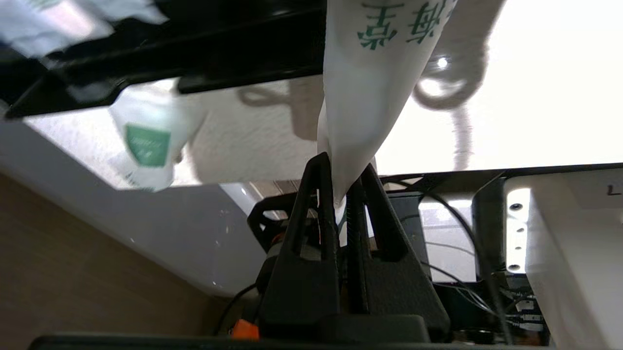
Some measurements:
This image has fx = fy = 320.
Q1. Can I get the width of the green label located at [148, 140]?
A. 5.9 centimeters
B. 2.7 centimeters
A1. B.

